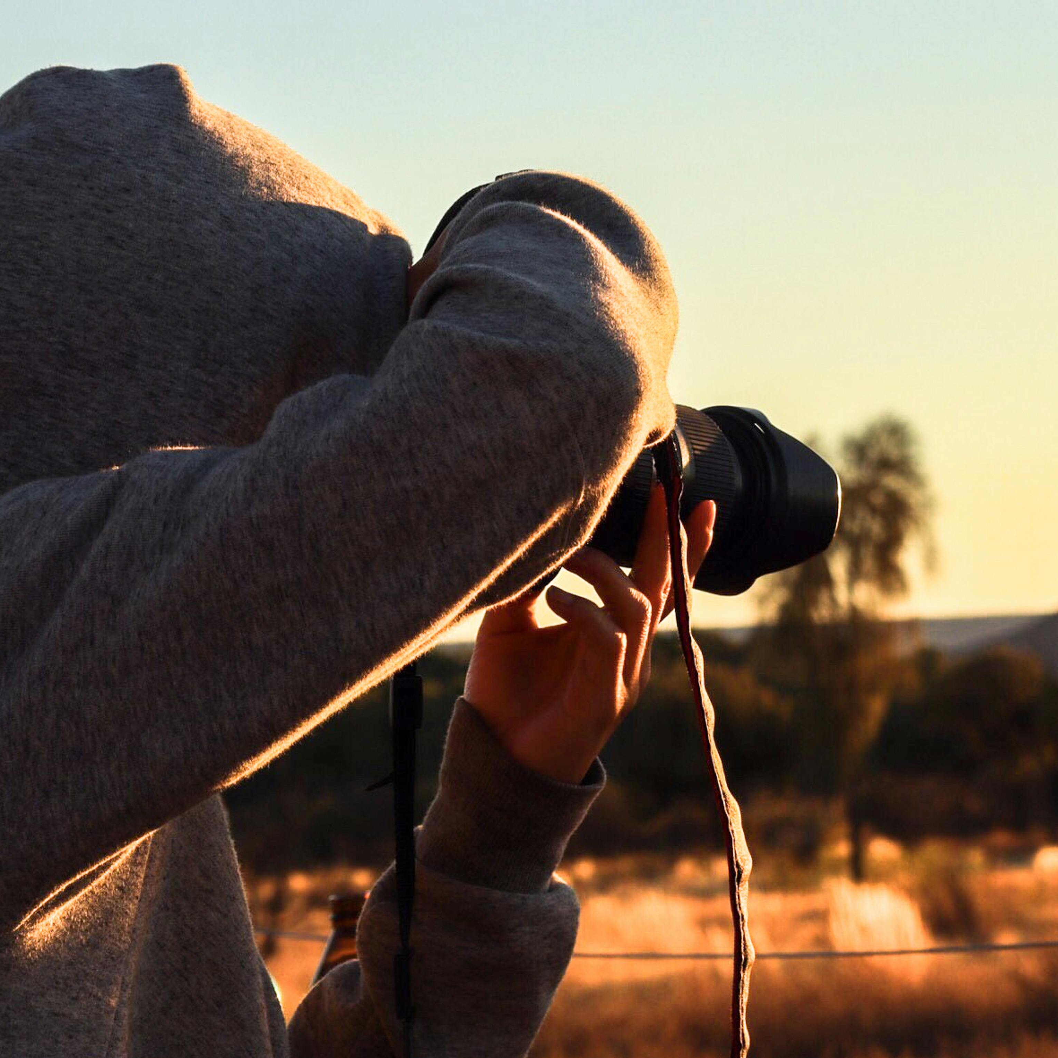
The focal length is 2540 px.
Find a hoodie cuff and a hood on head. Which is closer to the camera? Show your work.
Hoodie cuff: at (498, 812), depth ≈ 132.1 cm
Hood on head: at (95, 294), depth ≈ 108.8 cm
Depths: 108.8 < 132.1
Answer: hood on head
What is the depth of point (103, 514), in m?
1.018
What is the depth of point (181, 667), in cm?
99.6
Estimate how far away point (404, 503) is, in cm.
99.1
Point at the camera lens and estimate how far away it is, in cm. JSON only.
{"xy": [742, 494], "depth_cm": 128.2}
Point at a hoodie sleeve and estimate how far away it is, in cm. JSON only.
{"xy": [228, 564], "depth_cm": 98.9}
